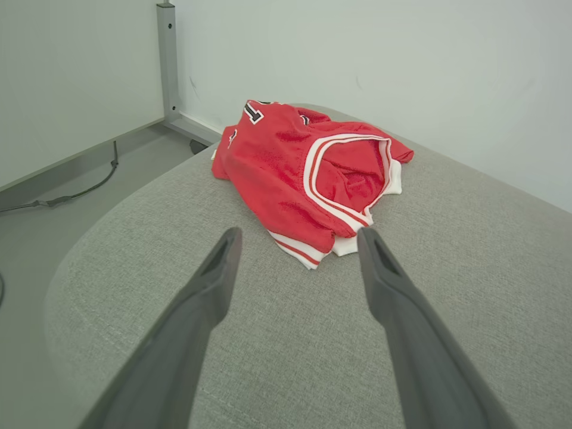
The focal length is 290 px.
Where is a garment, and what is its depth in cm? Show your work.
Pixel: (303, 173)
Edge pixels: (240, 119), (372, 219)
Size in the image = √((372 − 240)² + (219 − 119)²) = 166 px
Real size ≈ 15.7 cm
Depth = focal length × real size ÷ size in the image = 290 × 15.7 ÷ 166 = 27.4 cm
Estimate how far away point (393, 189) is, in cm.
33.6
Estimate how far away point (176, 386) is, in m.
0.061
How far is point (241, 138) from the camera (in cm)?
27.7
